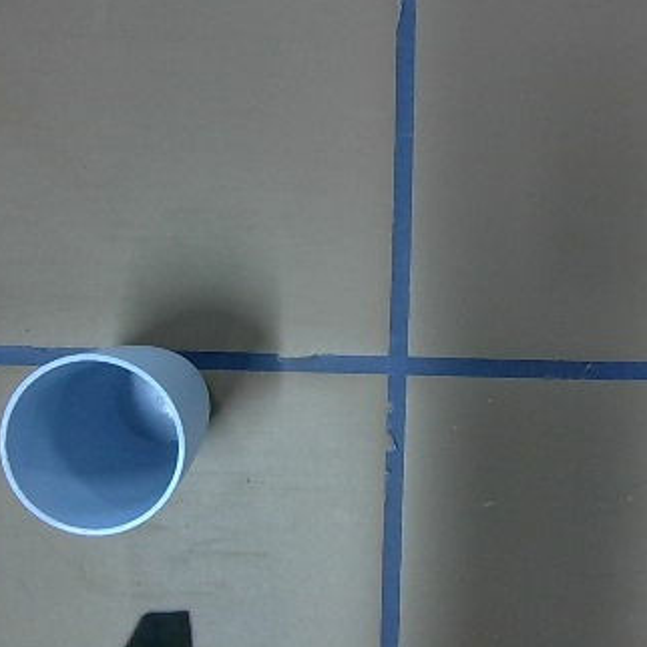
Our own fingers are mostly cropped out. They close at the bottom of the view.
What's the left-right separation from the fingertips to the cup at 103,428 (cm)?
16.3 centimetres to the left
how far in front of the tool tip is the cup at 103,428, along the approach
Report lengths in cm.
31.3 centimetres
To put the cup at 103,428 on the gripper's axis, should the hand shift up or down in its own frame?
down
